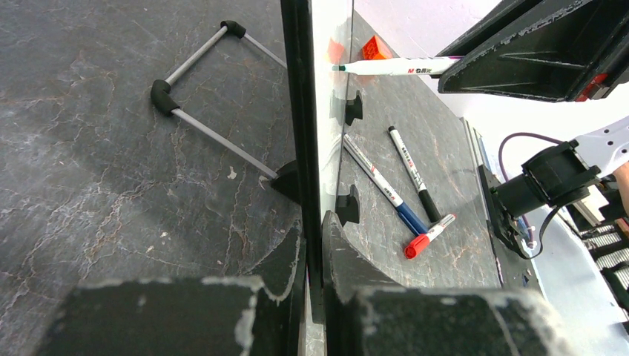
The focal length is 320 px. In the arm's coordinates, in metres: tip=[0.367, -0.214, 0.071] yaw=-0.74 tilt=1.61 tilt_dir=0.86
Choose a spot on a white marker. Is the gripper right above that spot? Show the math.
White marker: pixel (396, 66)
Spot straight below the gripper: (251, 271)
Offset right in the picture ≈ 0.023 m
Offset up in the picture ≈ 0.091 m
Picture right, in the arm's axes = (cos(yaw), sin(yaw)) = (cos(-0.74), sin(-0.74)) = (0.738, -0.674)
Picture up, in the arm's axes = (-sin(yaw), cos(yaw)) = (0.674, 0.738)
Move = offset right × picture right + offset up × picture up = 0.023 × (0.738, -0.674) + 0.091 × (0.674, 0.738) = (0.078, 0.052) m
Target = tip + move = (0.367, -0.214) + (0.078, 0.052) = (0.445, -0.162) m
Length of the move = √(0.078² + 0.052²) = 0.094 m
Lined up (within 0.02 m)? 0.094 ≥ 0.02, so no
